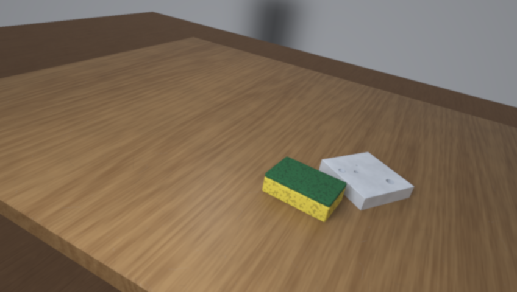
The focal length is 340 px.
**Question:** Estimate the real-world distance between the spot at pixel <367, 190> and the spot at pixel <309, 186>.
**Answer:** 91 millimetres

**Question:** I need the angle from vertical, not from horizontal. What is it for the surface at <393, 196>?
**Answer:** 0°

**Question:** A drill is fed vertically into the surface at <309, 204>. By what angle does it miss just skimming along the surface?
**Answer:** 0°

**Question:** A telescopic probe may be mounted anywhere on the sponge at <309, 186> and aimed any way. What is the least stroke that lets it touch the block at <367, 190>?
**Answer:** 13 millimetres

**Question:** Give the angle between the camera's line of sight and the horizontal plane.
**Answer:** 29°

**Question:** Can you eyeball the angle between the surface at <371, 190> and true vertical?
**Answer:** 90°

